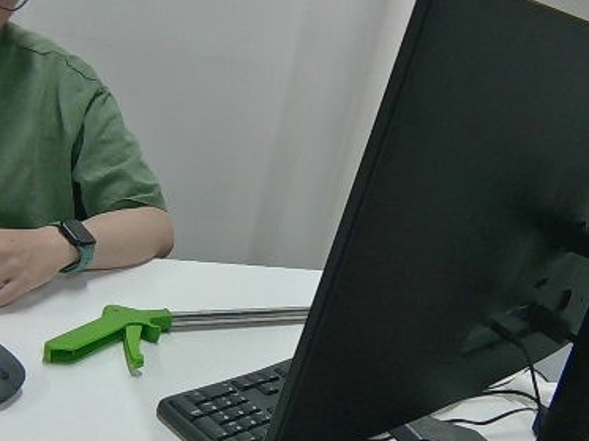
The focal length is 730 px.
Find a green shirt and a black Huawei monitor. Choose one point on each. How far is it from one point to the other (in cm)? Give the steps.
Green shirt: at (22, 144), depth ≈ 102.6 cm
Black Huawei monitor: at (528, 117), depth ≈ 47.0 cm
Difference in the image plane ≈ 56.4 cm
Depth difference = 102.6 − 47.0 = 55.6 cm
Distance = √(difference in the image plane² + depth difference²) = √(56.4² + 55.6²) = 79.2 cm
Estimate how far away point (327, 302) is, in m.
0.424
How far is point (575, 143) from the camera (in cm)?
53.3
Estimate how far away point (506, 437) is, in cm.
83.7
